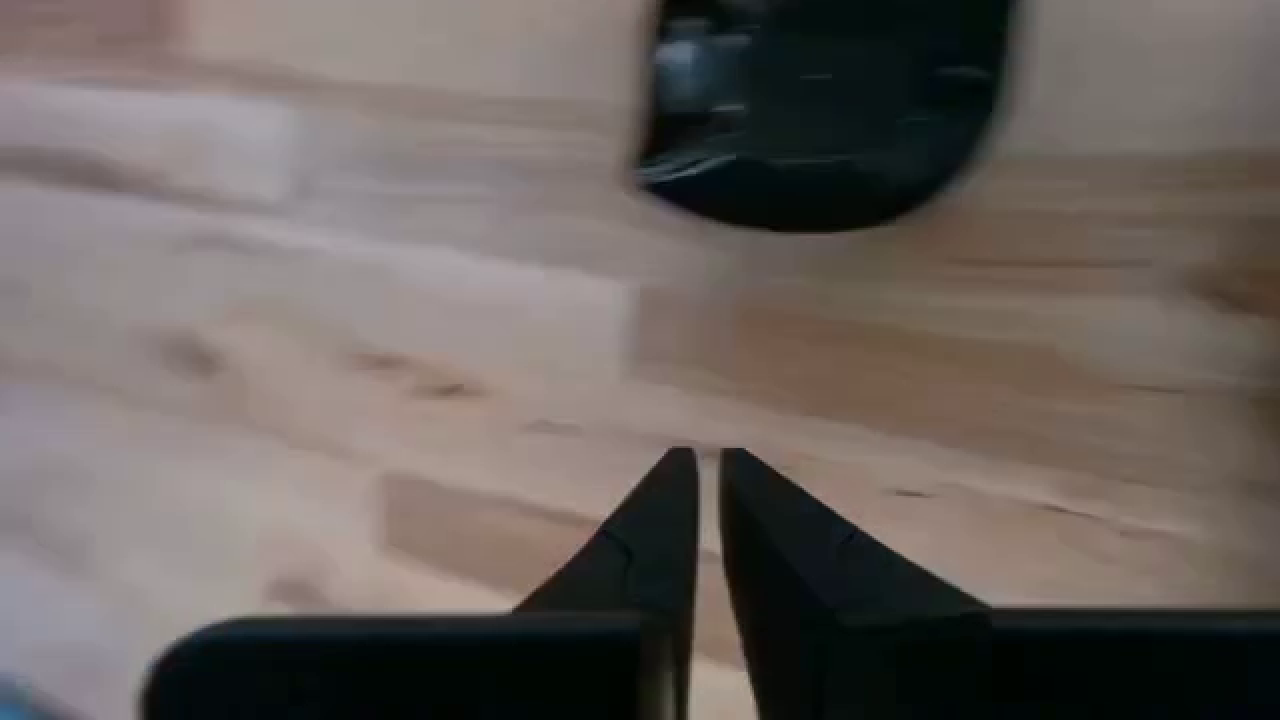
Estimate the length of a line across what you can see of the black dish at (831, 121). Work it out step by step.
Real size: about 8.7 cm
Edges: (647, 116), (993, 116)
Apparent size = 993 - 647 = 346 px
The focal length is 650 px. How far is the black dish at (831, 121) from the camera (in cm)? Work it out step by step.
Depth = focal length * real size / apparent size = 650 * 8.7 / 346 = 16.3 cm
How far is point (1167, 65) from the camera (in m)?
0.157
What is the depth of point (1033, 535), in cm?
19.0
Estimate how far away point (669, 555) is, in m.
0.069
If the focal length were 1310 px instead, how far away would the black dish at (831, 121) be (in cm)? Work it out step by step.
Depth = focal length * real size / apparent size = 1310 * 8.7 / 346 = 32.9 cm
